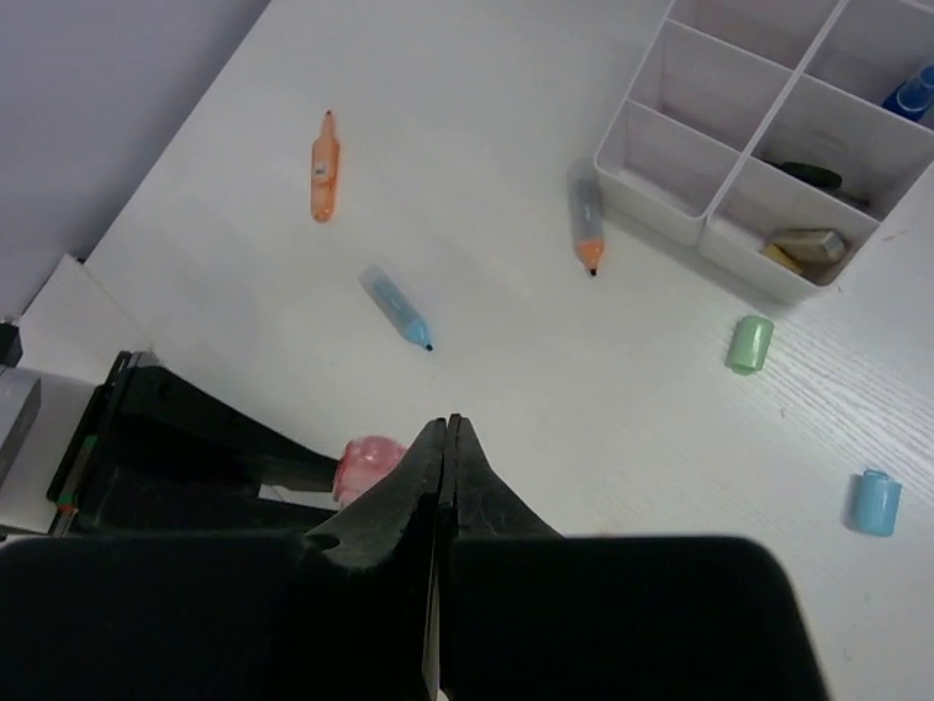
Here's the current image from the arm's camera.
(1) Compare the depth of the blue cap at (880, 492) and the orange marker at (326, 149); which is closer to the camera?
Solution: The blue cap
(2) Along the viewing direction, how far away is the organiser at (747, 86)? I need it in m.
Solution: 0.394 meters
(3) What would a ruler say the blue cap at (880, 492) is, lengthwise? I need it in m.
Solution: 0.045 meters
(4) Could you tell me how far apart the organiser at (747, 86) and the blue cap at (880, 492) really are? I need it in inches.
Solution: 11.8 inches
